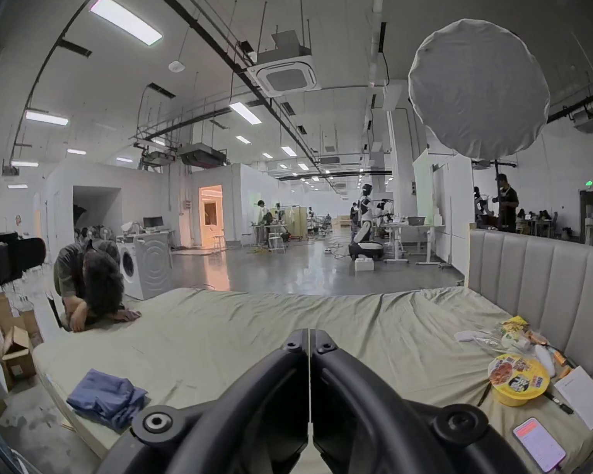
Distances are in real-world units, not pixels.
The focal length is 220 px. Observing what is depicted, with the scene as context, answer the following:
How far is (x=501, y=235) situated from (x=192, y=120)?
642.0 cm

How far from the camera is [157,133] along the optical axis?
5.31 m

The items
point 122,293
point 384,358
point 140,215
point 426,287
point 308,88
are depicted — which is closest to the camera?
point 384,358

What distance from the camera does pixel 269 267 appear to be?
4328 millimetres

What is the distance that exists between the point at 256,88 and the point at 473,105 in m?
4.25

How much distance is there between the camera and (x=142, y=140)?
5.39 m

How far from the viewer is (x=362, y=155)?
734.7 cm

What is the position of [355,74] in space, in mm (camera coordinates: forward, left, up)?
(5024, -1617, 4667)

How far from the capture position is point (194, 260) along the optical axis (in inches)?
217.53

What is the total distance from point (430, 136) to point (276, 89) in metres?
4.90

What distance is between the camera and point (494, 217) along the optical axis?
266.9 cm

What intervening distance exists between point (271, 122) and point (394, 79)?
427.6 cm

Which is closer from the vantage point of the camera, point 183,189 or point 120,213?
point 120,213

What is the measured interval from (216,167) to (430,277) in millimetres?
7490

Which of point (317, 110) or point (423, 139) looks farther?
point (317, 110)

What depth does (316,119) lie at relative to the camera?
7.31 metres

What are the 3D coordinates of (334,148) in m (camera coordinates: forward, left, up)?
(7.713, -1.382, 3.304)

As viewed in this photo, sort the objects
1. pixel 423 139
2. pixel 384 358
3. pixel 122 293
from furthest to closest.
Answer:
pixel 423 139 → pixel 122 293 → pixel 384 358

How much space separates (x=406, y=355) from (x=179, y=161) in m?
8.58

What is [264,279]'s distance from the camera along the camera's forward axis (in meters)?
3.54

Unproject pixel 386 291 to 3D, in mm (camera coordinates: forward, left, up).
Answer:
(2488, -1102, -676)

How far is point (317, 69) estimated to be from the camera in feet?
16.22

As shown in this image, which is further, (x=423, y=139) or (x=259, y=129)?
(x=259, y=129)
